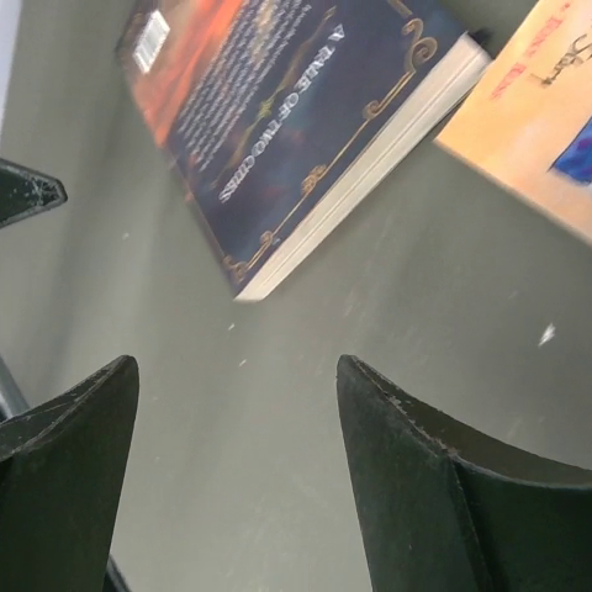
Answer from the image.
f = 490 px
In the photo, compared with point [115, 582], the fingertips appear higher.
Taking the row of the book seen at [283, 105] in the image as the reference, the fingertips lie below it.
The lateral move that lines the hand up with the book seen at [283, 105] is 2 centimeters right.
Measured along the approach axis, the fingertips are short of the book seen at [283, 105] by 12 centimeters.
